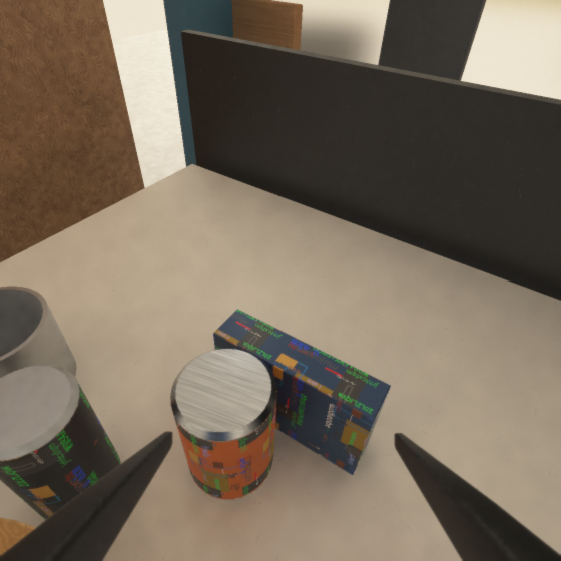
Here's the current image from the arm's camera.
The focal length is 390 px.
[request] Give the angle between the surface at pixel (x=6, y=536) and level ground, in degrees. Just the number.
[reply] 58
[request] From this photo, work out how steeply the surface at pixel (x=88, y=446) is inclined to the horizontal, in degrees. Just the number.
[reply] 90
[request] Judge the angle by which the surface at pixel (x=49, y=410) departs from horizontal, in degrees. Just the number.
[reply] 0
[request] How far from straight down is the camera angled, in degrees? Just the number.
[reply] 48
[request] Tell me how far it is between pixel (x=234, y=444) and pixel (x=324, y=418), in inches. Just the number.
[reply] 3.3
